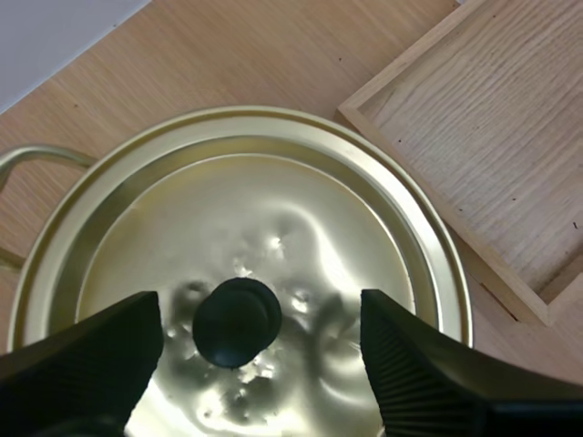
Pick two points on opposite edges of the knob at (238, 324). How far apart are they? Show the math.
Real span: about 2.3 cm
Endpoints: (210, 295), (262, 349)
Apparent span = sqrt((262 - 210)^2 + (349 - 295)^2) = 75 px
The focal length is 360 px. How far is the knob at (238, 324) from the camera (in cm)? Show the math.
Distance = focal length * real span / apparent span = 360 * 2.3 / 75 = 11.0 cm
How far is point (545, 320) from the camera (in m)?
0.18
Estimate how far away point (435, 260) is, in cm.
13.8
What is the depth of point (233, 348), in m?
0.10
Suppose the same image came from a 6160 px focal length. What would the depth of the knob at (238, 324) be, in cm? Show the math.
Distance = focal length * real span / apparent span = 6160 * 2.3 / 75 = 188.9 cm
